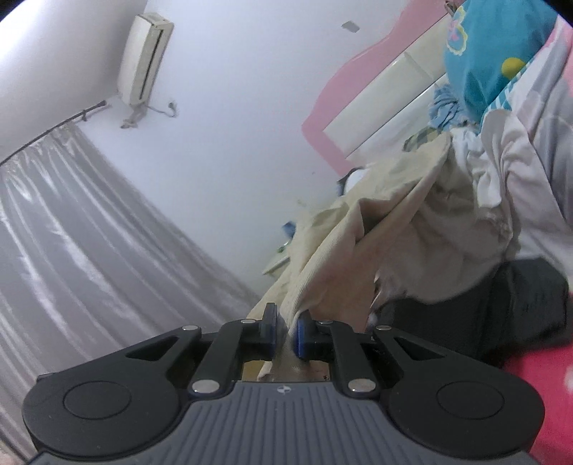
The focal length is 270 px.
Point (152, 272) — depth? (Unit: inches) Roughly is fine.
56 in.
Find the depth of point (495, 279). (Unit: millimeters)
262 mm.
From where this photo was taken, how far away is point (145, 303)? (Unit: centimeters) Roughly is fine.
131 cm.
